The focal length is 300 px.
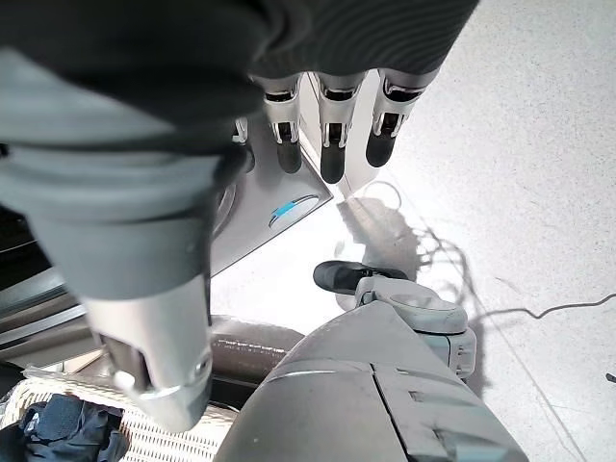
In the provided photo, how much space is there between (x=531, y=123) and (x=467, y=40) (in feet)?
0.707

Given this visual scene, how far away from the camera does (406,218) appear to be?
613 mm

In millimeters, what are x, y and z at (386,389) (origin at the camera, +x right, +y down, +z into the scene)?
(30, 46, 97)

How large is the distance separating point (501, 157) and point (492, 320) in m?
0.311

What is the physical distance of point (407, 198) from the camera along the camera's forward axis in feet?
2.027

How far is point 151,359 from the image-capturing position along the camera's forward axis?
0.248ft

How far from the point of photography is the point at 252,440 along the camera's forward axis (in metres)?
0.081

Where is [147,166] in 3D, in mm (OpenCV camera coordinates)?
(-26, -14, 54)

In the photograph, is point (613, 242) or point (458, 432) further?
point (613, 242)

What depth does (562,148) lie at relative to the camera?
22.43 inches

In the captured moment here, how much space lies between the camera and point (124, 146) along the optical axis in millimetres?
50

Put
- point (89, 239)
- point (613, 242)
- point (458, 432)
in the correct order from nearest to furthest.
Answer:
point (89, 239) < point (458, 432) < point (613, 242)

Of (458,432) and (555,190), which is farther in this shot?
(555,190)

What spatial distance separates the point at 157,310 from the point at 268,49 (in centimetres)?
6.3

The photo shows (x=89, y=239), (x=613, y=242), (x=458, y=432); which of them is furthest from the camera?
(x=613, y=242)

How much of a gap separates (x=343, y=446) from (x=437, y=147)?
658 mm

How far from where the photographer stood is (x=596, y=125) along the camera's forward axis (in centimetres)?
56.1

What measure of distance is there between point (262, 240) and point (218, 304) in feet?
0.577

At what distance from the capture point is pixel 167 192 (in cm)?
5.7

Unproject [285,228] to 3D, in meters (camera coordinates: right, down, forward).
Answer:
(-0.018, -0.037, 0.668)

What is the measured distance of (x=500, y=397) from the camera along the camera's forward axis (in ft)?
1.798

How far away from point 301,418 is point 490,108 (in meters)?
0.722
